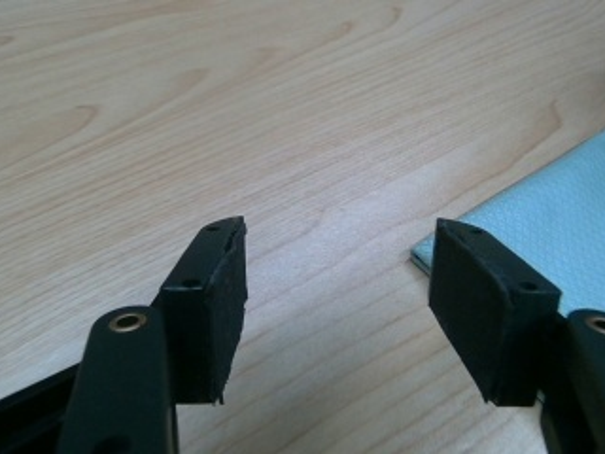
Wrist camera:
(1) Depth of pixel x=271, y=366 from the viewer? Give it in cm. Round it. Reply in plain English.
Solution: Pixel x=271, y=366 appears at a camera distance of 12 centimeters.
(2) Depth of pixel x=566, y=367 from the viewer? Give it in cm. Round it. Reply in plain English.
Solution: Pixel x=566, y=367 appears at a camera distance of 6 centimeters.
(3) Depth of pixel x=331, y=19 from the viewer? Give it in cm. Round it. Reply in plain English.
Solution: Pixel x=331, y=19 appears at a camera distance of 22 centimeters.
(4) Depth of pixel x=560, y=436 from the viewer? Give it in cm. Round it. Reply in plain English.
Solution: Pixel x=560, y=436 appears at a camera distance of 6 centimeters.
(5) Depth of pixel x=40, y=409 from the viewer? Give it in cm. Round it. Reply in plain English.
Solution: Pixel x=40, y=409 appears at a camera distance of 6 centimeters.
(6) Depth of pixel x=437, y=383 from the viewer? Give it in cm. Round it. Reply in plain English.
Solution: Pixel x=437, y=383 appears at a camera distance of 12 centimeters.
